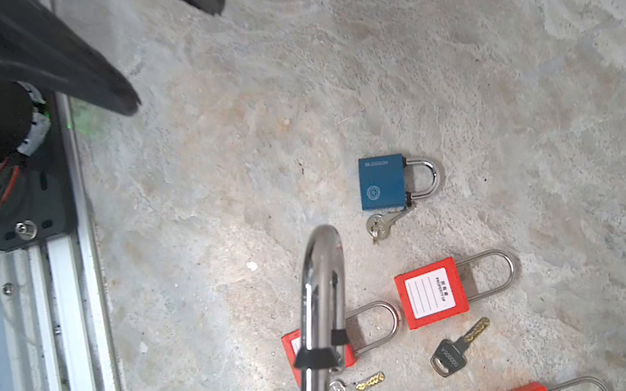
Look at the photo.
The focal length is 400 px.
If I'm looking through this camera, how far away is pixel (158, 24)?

15.9 in

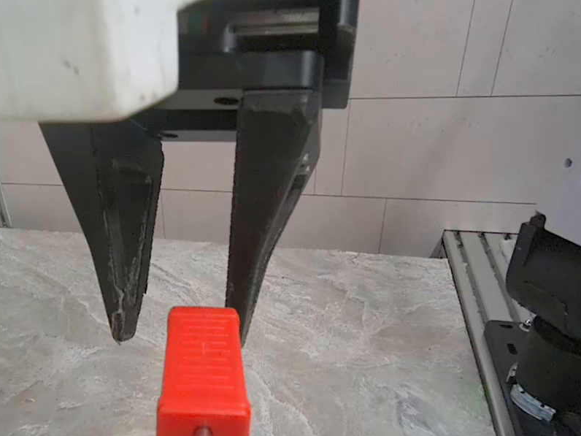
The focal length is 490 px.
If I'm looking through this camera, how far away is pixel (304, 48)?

5.9 in

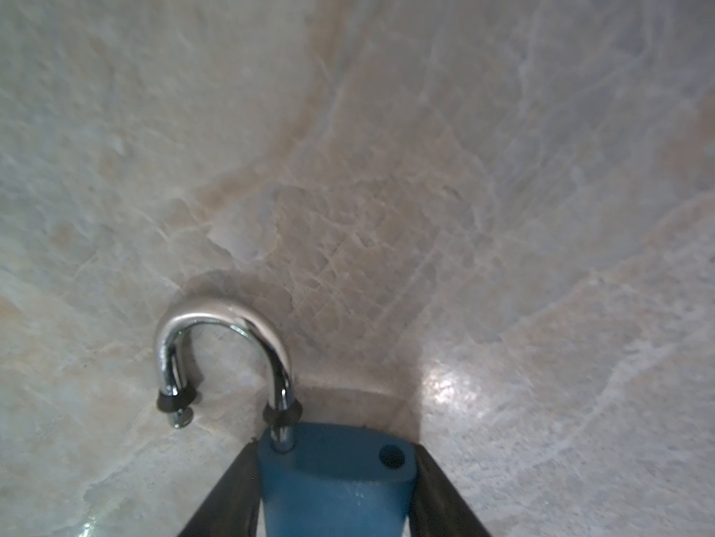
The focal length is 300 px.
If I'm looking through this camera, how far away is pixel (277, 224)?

2.7 in

